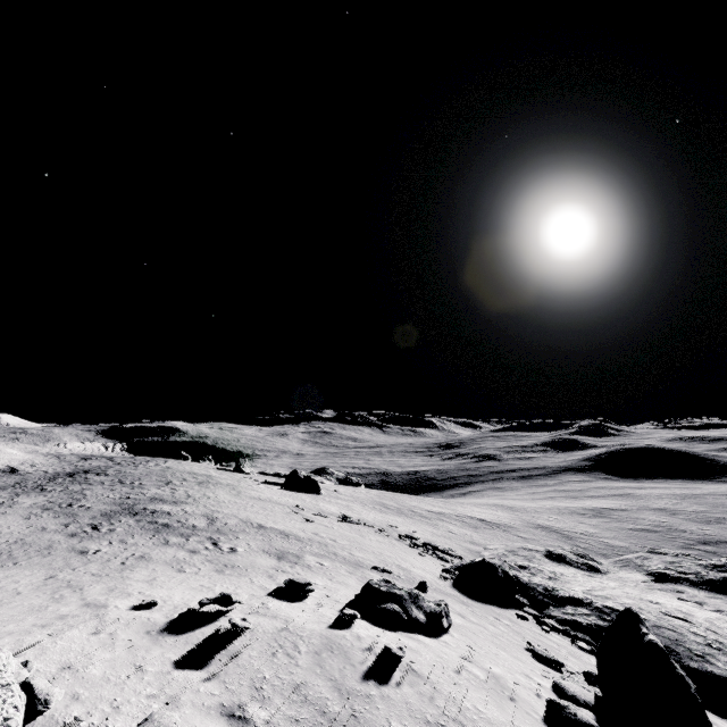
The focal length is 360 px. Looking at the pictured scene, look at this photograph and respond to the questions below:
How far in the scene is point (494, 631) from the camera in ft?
46.9

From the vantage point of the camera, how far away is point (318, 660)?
7.86 meters

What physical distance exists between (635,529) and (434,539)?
122 ft

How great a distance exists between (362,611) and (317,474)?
70.5m

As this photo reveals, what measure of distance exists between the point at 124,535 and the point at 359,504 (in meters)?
32.6

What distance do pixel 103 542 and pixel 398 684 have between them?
1711 cm

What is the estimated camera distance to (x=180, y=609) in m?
9.54

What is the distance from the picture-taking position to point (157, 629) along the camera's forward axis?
820 centimetres

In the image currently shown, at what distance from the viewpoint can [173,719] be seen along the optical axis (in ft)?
16.1

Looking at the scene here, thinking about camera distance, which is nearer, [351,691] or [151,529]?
[351,691]

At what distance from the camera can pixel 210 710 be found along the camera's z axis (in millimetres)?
5891

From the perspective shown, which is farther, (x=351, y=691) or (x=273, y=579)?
(x=273, y=579)

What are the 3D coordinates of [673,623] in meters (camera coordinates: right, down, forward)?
(16.01, 13.42, 18.80)

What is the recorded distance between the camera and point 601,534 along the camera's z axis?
50.2 m

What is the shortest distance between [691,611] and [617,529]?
37649mm

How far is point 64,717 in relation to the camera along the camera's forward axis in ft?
16.3

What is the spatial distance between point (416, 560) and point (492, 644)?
1405 centimetres

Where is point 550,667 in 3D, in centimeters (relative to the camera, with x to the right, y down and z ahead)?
(626, 1018, 1218)

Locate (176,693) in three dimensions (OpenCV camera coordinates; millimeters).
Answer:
(-3151, 5564, 6129)

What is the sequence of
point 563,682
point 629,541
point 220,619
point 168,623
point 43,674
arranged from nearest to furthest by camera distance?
point 43,674 < point 168,623 < point 220,619 < point 563,682 < point 629,541

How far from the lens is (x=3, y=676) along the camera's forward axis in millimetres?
4715

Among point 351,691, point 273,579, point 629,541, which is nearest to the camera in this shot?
point 351,691

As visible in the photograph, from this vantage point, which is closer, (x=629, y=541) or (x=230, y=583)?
(x=230, y=583)
